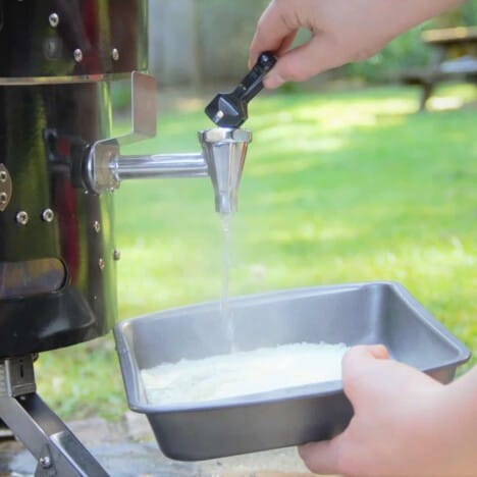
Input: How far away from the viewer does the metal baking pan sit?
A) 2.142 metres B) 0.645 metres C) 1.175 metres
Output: C)
